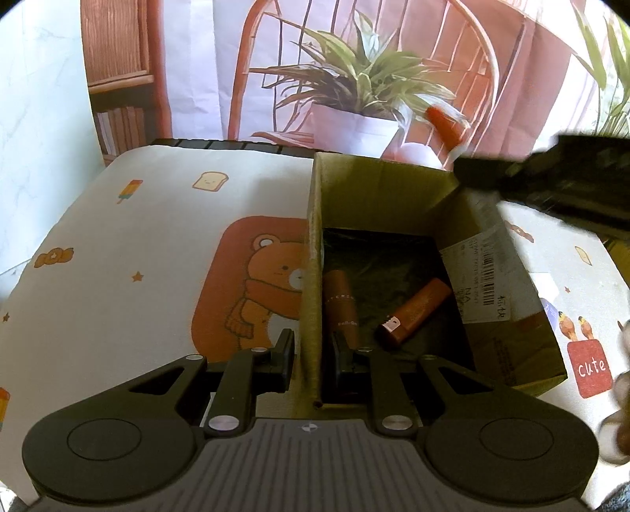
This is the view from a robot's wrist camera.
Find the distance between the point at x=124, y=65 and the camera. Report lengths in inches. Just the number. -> 13.7
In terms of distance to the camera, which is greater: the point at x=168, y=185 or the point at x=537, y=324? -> point at x=168, y=185
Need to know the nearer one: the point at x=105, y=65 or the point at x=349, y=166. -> point at x=349, y=166
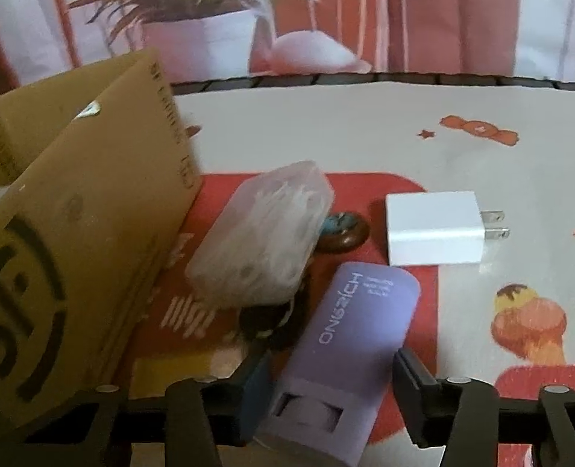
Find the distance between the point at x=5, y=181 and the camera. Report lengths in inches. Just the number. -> 11.4
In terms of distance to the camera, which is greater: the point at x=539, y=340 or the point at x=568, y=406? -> point at x=539, y=340
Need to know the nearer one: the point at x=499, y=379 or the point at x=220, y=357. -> point at x=499, y=379
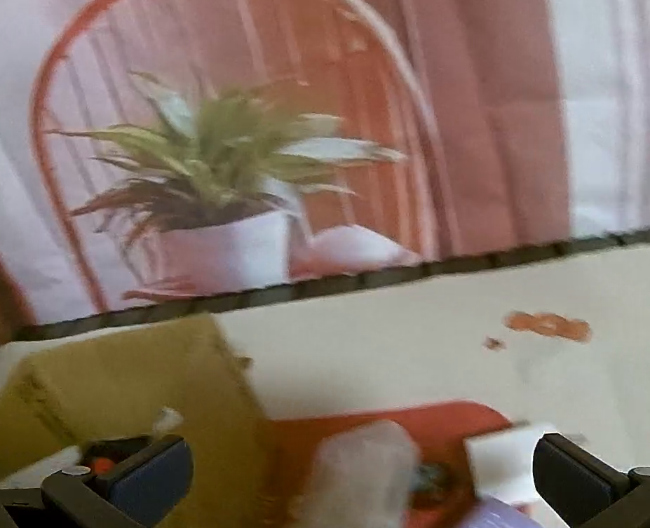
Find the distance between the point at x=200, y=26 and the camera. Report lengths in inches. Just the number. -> 16.1
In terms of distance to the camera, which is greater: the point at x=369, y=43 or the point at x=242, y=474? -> point at x=369, y=43
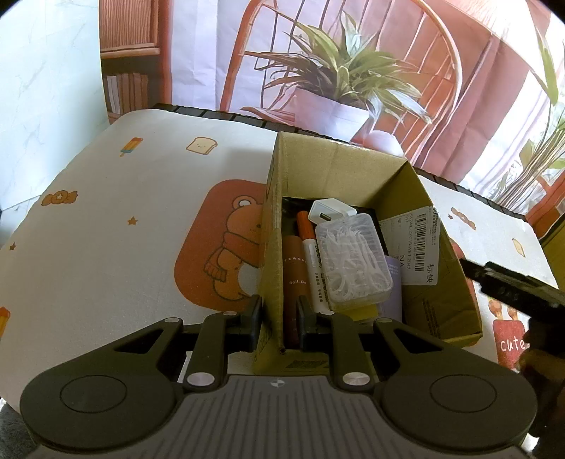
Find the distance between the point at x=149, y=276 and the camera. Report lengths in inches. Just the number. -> 9.2
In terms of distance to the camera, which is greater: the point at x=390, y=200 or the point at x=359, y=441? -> point at x=390, y=200
